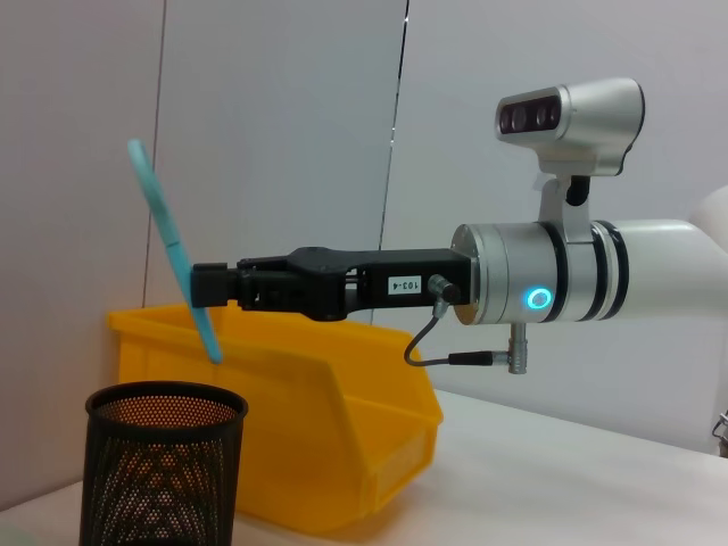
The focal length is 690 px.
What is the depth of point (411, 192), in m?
0.884
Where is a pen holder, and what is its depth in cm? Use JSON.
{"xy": [165, 463], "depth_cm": 33.1}
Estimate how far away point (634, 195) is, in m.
0.773
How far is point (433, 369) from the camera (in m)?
0.883
